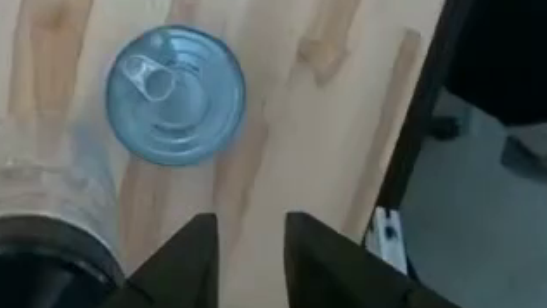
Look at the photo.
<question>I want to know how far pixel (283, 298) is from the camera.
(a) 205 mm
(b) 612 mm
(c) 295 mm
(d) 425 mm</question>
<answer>d</answer>
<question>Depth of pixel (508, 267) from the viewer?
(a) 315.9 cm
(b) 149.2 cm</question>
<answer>b</answer>
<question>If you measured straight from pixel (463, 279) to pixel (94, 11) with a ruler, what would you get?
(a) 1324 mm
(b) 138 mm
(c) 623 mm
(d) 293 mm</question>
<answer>a</answer>
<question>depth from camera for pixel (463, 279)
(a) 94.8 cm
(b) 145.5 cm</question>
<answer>b</answer>
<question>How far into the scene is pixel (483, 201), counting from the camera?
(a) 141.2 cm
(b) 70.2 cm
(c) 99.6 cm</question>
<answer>a</answer>
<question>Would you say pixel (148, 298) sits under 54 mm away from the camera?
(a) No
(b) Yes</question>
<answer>a</answer>
